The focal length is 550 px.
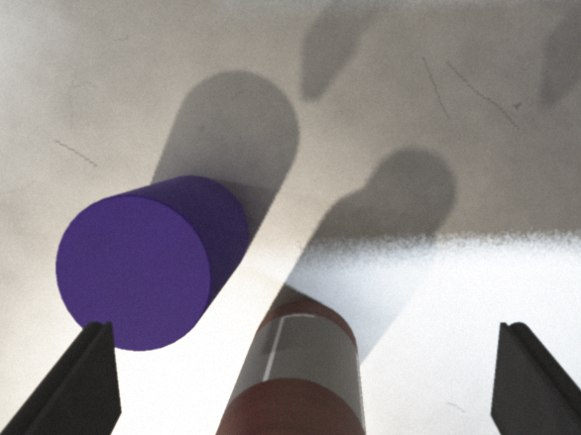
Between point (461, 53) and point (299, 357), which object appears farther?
point (461, 53)

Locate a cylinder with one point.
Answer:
(152,260)

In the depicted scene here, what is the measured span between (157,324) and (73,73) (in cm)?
11.7

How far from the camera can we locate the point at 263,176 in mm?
218

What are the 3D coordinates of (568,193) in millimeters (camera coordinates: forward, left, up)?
(209, -106, 9)

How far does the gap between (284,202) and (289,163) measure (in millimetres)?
16

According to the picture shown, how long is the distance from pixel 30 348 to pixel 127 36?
5.51 inches

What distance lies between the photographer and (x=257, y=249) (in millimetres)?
223

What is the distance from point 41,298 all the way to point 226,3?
146 mm

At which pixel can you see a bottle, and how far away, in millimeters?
(296, 384), 151 millimeters

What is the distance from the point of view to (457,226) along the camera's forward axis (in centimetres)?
21.5

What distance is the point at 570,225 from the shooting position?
8.31 inches

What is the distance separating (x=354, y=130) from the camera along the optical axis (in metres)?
0.212

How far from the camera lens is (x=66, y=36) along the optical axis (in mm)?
215

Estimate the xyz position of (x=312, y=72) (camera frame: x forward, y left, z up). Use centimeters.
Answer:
(21.0, -0.9, 5.6)

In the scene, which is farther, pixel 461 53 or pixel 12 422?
pixel 461 53

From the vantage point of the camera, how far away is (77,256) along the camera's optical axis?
158mm

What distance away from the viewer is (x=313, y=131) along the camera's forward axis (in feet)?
0.700
